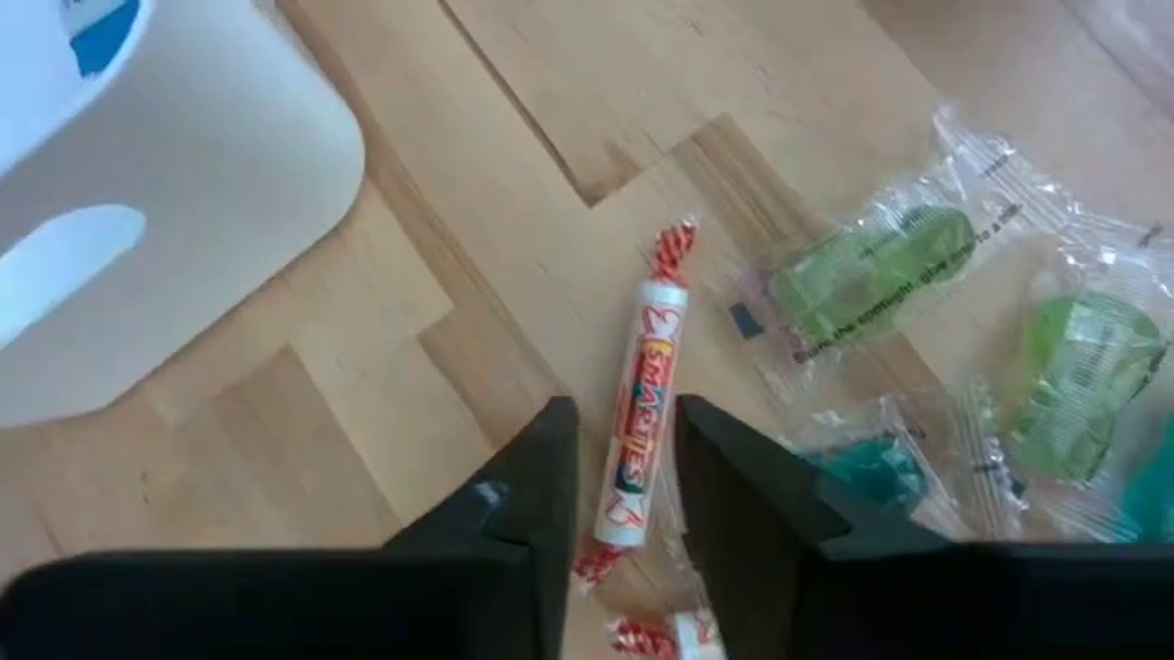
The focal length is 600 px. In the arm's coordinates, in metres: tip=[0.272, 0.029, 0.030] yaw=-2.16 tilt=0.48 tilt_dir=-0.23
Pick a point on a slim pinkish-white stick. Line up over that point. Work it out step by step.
Slim pinkish-white stick: at (646, 431)
Going straight down, the gripper lands at: (652, 415)
Offset right in the image ≈ -0.002 m
Offset up in the image ≈ -0.004 m
Image right, in the arm's axes = (cos(yaw), sin(yaw)) = (cos(-2.16), sin(-2.16)) = (-0.556, -0.831)
Image up, in the arm's axes = (-sin(yaw), cos(yaw)) = (0.831, -0.556)
Move = offset right × image right + offset up × image up = -0.002 × (-0.556, -0.831) + (-0.004) × (0.831, -0.556) = (-0.002, 0.004) m
Goal = tip + move = (0.272, 0.029) + (-0.002, 0.004) = (0.270, 0.033) m
Length of the move = √((-0.002)² + 0.004²) = 0.004 m
Already lined up (within 0.02 m)? 0.004 < 0.02, so yes
